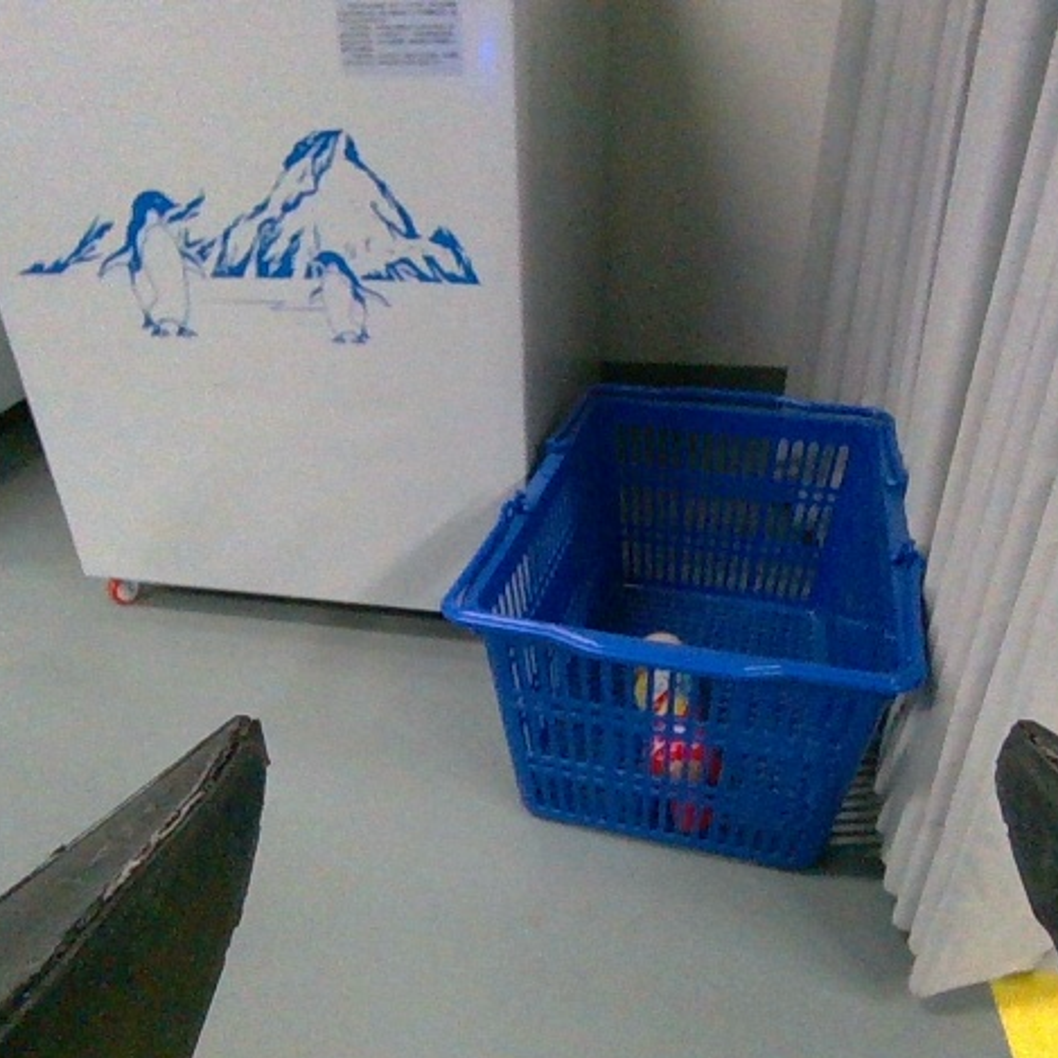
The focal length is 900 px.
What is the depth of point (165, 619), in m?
1.060
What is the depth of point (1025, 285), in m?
0.501
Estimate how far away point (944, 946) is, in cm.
59.9
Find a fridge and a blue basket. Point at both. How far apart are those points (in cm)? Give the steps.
Fridge: pixel (287, 235), depth ≈ 75.8 cm
Blue basket: pixel (727, 519), depth ≈ 100.4 cm
Gap in the image plane ≈ 48.0 cm
Depth gap = 100.4 - 75.8 = 24.6 cm
Distance = √(gap in the image plane² + depth gap²) = √(48.0² + 24.6²) = 53.9 cm
